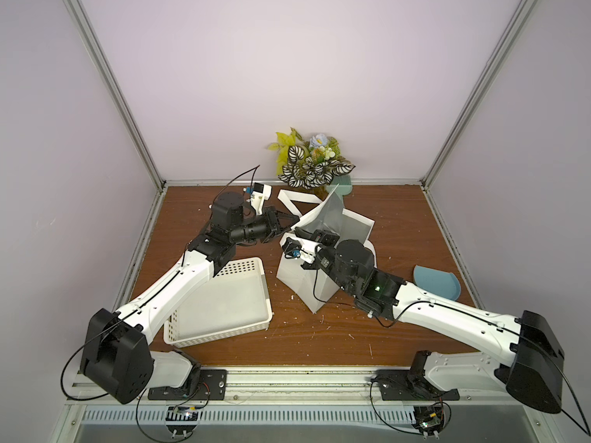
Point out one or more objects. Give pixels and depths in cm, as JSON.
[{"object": "artificial potted plant", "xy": [312, 163], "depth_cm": 94.7}]
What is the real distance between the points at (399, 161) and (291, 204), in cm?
65.0
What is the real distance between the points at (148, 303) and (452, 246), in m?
1.08
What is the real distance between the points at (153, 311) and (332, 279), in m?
0.35
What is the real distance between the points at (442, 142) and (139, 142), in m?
1.17
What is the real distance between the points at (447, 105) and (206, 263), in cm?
96.8
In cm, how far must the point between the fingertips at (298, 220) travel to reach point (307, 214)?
3.6
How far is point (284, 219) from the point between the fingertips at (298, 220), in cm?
3.9
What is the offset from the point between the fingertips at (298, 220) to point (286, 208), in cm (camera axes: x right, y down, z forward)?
-3.0, -3.2, 3.0
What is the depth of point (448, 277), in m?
0.94
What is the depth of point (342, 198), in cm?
116.7
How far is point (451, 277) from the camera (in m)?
0.94
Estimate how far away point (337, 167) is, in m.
0.95
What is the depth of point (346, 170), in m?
0.95
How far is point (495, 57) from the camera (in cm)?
83.9
